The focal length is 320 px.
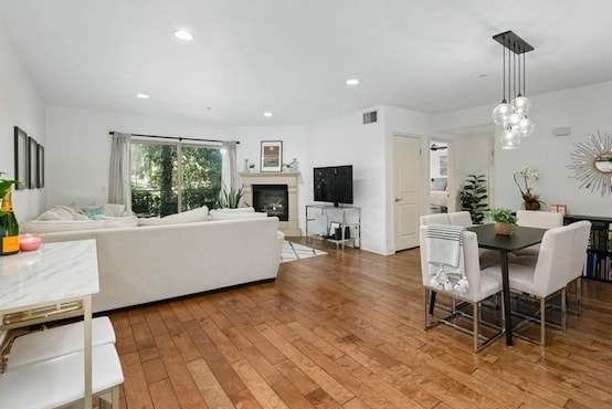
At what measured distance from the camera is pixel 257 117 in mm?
6191

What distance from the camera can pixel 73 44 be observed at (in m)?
2.84

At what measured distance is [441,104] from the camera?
505cm

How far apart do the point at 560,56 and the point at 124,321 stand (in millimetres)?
4919

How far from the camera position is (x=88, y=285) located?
1.13 metres

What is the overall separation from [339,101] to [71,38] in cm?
338

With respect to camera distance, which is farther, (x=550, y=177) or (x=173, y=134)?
(x=173, y=134)

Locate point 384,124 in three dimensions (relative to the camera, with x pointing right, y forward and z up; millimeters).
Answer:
(1289, 5085, 1314)

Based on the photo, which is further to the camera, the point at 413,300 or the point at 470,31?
the point at 413,300

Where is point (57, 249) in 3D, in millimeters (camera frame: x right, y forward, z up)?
(-1339, 1726, -239)

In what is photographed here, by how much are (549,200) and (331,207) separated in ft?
11.0

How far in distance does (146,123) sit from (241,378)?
549cm

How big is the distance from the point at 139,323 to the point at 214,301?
718 millimetres

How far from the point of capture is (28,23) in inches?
97.2

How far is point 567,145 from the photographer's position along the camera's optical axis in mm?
4312

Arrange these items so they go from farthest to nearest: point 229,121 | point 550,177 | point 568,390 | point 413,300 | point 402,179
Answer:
point 229,121, point 402,179, point 550,177, point 413,300, point 568,390

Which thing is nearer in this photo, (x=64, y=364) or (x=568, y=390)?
(x=64, y=364)

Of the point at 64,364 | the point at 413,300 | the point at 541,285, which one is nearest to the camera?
the point at 64,364

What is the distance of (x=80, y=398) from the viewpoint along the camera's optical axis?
1.10m

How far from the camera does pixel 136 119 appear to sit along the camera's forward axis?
594cm

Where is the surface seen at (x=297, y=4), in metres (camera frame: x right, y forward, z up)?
(-0.06, 2.18, 1.41)

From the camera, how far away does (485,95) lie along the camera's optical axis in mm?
4532

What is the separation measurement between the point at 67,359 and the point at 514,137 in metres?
3.53
